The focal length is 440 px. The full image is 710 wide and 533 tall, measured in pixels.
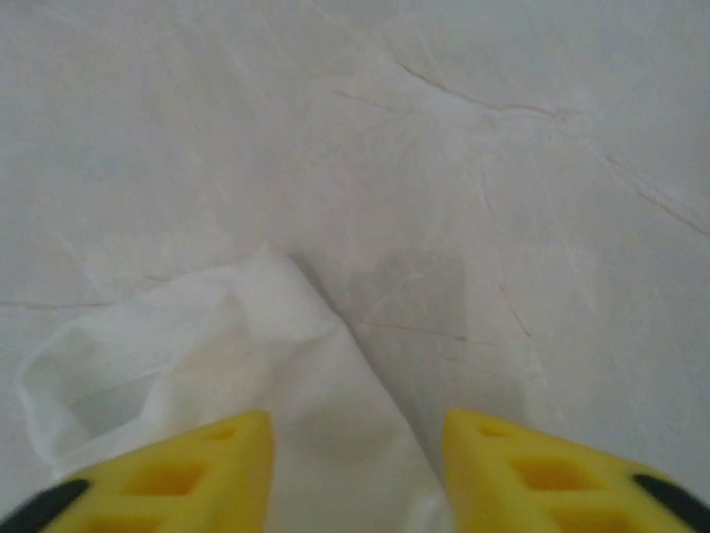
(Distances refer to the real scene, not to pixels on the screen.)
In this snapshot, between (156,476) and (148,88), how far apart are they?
9.9 cm

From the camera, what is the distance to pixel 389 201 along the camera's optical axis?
10.9cm

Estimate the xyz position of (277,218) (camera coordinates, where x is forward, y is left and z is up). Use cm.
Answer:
(11.2, 1.8, 1.3)

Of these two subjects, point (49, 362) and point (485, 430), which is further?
point (49, 362)

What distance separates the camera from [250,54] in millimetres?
116

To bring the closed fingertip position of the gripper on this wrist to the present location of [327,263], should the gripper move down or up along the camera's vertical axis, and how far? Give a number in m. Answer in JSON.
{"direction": "up", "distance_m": 0.036}

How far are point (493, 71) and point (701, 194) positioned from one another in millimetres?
57

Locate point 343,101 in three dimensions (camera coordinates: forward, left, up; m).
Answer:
(0.112, 0.002, 0.043)

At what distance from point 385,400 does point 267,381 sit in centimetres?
3.0

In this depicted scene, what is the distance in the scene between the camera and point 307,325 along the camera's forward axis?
109 millimetres

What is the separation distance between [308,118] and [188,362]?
0.225 ft

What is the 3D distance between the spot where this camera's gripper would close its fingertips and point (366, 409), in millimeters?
14

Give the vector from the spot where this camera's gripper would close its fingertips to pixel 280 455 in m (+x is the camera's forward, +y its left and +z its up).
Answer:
(0.015, 0.019, -0.012)

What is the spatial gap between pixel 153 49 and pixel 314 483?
0.402 feet

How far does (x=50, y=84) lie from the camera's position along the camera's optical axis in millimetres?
122

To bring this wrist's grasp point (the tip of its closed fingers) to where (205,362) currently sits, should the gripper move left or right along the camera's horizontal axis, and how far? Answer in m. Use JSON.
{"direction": "left", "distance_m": 0.037}

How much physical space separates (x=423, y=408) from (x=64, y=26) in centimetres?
14.3

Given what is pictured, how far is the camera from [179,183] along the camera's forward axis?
0.116m

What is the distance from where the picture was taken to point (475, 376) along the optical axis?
10.4 centimetres

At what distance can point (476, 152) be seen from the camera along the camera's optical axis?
4.22 inches

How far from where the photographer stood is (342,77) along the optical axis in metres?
0.112

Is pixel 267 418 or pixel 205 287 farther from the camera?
pixel 205 287

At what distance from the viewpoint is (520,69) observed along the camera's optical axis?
0.107m

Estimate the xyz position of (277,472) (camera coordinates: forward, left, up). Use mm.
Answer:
(107, 18, -51)
